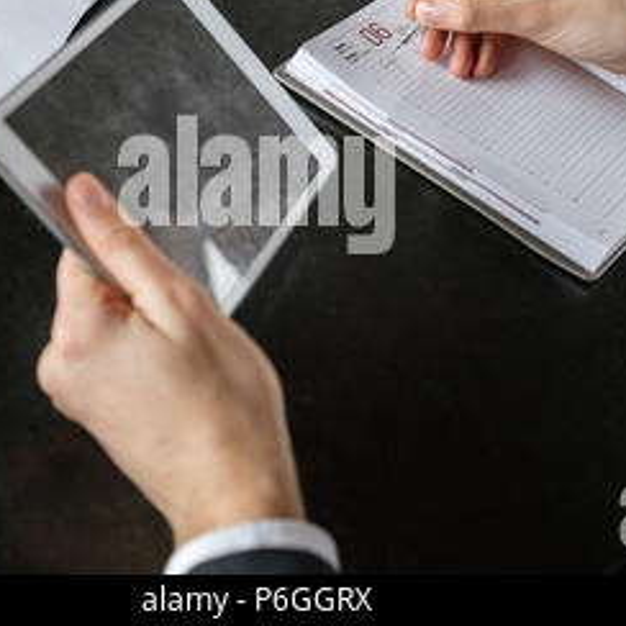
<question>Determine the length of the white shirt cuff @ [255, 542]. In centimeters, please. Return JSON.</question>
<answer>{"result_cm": 6.3}</answer>
